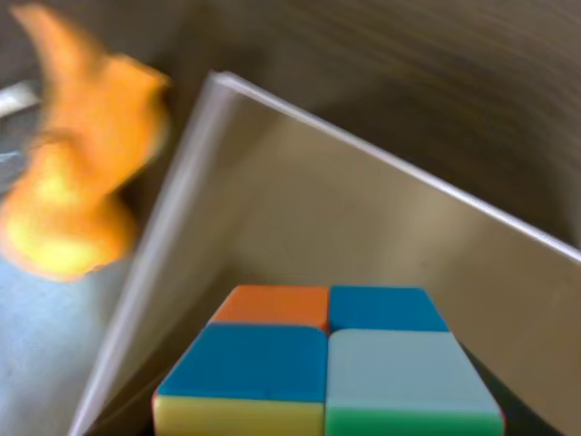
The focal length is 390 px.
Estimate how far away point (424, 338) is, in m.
0.080
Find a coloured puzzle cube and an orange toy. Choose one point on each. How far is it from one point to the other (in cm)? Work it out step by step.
Coloured puzzle cube: at (337, 361), depth ≈ 7.2 cm
Orange toy: at (65, 231), depth ≈ 22.5 cm
Gap in the image plane ≈ 14.8 cm
Depth gap = 22.5 − 7.2 = 15.3 cm
Total distance = √(gap in the image plane² + depth gap²) = √(14.8² + 15.3²) = 21.3 cm
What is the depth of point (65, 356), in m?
0.302
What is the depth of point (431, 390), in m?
0.063
